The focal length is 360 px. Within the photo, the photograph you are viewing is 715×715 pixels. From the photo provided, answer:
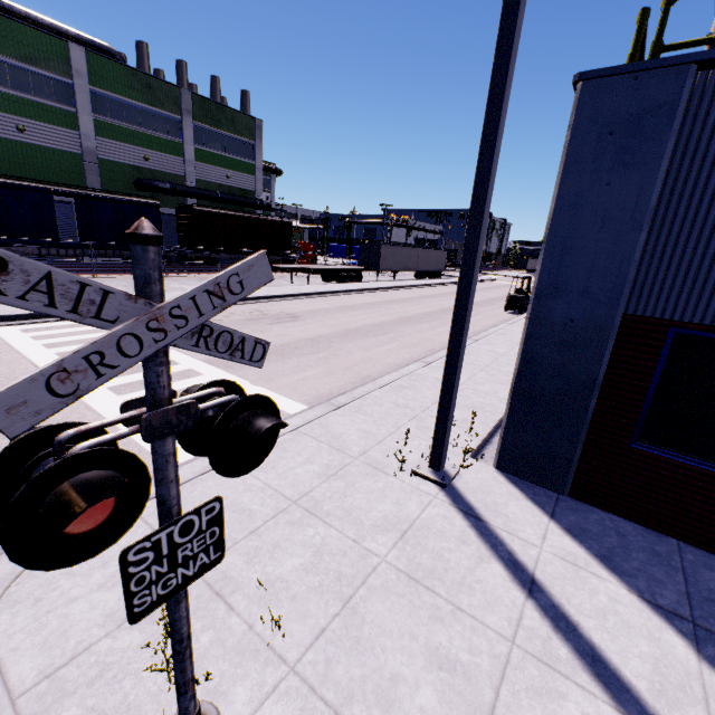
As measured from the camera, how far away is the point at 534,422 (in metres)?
4.84

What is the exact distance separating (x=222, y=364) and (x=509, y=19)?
849cm

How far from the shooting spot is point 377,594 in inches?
127

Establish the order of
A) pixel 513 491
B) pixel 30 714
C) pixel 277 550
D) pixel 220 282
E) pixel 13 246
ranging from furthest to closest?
pixel 13 246 → pixel 513 491 → pixel 277 550 → pixel 30 714 → pixel 220 282

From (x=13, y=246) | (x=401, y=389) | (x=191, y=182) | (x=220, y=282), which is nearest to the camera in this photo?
(x=220, y=282)

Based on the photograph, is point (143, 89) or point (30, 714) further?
point (143, 89)

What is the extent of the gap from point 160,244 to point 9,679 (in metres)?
3.25

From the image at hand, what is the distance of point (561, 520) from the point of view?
436cm

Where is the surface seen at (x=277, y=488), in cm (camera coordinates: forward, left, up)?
(448, 100, -165)

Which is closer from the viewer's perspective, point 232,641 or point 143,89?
point 232,641

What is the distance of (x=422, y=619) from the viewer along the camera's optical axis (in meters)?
3.04

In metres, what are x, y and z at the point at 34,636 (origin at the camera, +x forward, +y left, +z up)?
(2.68, 2.42, -2.09)

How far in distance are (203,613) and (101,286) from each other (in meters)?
2.96

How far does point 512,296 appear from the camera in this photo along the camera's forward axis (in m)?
22.2

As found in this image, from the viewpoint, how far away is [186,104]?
1250 inches

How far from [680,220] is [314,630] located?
5312 millimetres

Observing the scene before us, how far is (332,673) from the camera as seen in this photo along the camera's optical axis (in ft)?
8.54

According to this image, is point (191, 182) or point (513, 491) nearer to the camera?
point (513, 491)

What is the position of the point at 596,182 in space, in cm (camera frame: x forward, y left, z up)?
(396, -264, 194)

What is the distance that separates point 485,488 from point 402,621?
2303 mm

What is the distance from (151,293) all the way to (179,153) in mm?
39222

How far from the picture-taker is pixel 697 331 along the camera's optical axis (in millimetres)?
3906

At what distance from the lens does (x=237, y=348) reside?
5.47 ft
